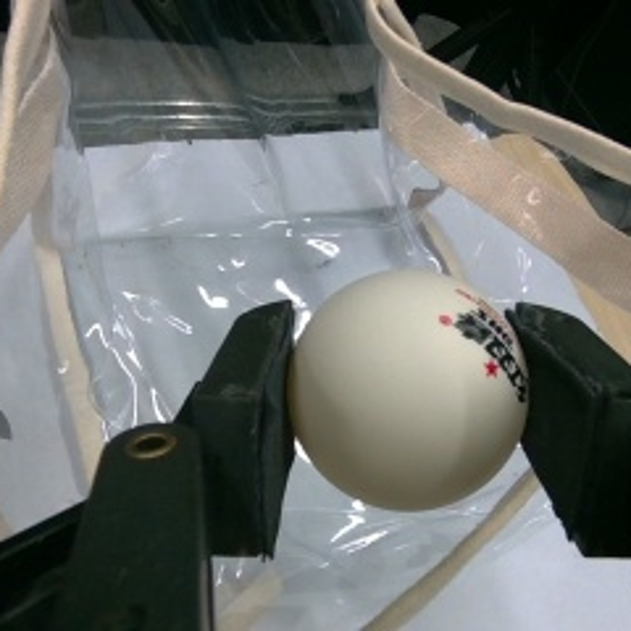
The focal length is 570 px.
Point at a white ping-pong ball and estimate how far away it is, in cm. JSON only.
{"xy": [406, 372], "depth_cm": 8.1}
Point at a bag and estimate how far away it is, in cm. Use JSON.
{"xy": [243, 156], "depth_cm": 38.4}
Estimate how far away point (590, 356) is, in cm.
8.2
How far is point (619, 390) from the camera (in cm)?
7.2
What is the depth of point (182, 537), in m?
0.055
